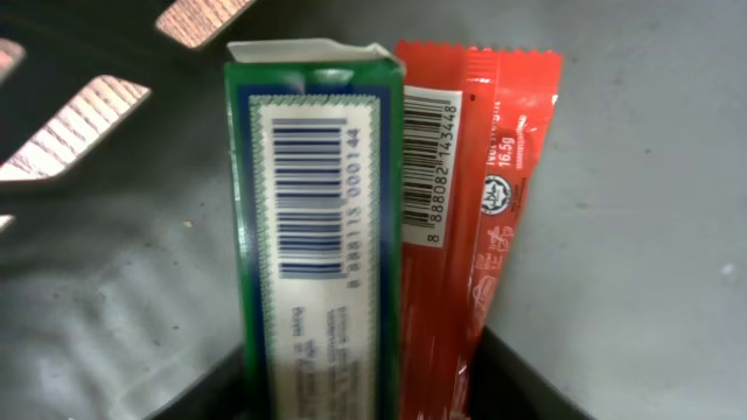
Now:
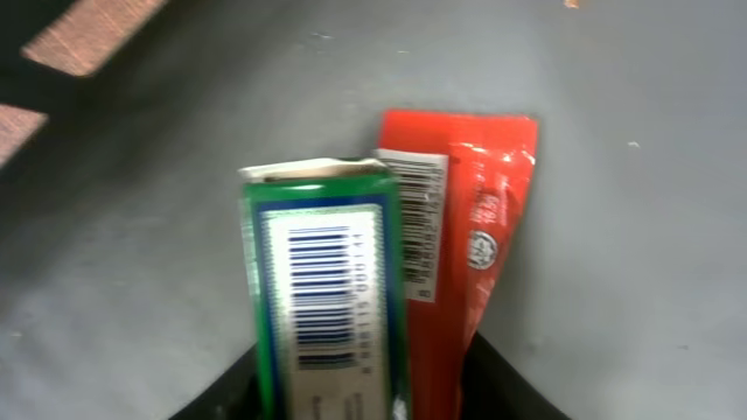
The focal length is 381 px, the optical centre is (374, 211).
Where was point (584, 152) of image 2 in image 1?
out of view
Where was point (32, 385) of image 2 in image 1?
[200, 279]
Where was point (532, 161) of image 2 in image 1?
moved
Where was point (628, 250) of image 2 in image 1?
out of view
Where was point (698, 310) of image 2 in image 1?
out of view
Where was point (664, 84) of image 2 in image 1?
out of view
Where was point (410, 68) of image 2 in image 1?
out of view
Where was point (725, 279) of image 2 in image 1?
out of view
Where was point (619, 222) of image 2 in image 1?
out of view
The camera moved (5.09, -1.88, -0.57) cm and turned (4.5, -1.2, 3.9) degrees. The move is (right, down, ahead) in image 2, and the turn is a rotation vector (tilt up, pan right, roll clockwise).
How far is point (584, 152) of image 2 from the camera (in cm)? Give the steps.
Match in image 1: out of view, so can't triangulate
Estimated depth ≈ 9.3 cm
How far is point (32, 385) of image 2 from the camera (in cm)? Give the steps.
Match in image 1: (200, 279)
Lens distortion: small
Corrected for the turn = (200, 279) rotated by (-4.5, 1.2, -3.9) degrees = (213, 321)
Parallax in x = 213 − 32 = 181 px
Pixels from centre = 213 − 374 = -161 px
Depth = (focal length × move right − pixels from centre × move ahead) / parallax = (381 × 5.09 − (-161) × (-0.57)) / 181 = (1939.29 − 91.77) / 181 = 1847.52 / 181 = 10.2 cm
